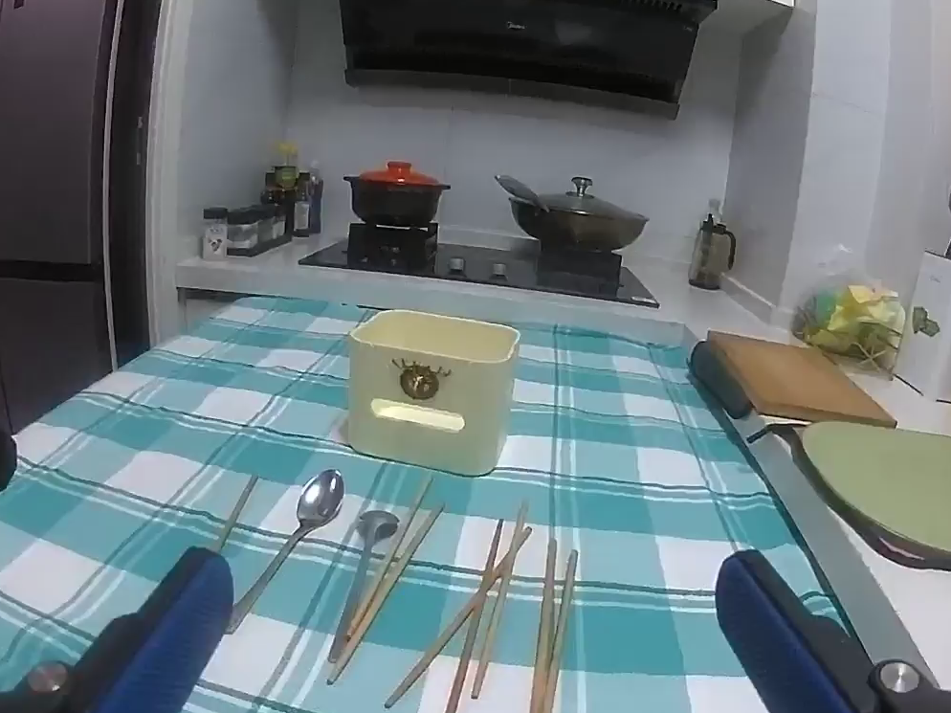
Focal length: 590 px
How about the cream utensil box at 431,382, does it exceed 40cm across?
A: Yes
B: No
B: No
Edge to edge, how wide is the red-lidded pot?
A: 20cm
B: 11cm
A: 20cm
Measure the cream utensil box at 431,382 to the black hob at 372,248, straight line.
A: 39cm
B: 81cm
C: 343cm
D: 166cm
B: 81cm
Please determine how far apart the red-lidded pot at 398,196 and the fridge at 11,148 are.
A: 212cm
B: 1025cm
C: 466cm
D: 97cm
D: 97cm
